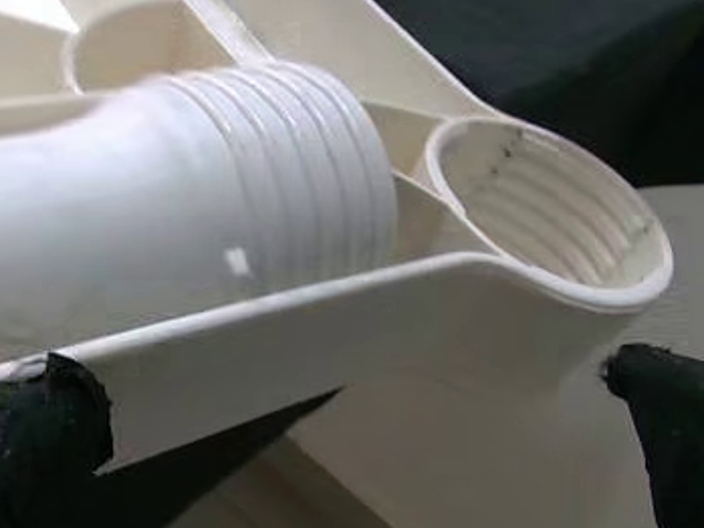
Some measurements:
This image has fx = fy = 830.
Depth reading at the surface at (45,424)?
approx. 0.080 m
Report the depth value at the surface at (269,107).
approx. 0.145 m
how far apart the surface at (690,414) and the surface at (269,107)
approx. 0.087 m
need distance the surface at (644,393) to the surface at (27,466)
approx. 0.072 m
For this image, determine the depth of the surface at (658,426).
approx. 0.097 m
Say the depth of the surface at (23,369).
approx. 0.092 m
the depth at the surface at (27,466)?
approx. 0.074 m
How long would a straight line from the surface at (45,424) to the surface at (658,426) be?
approx. 0.070 m
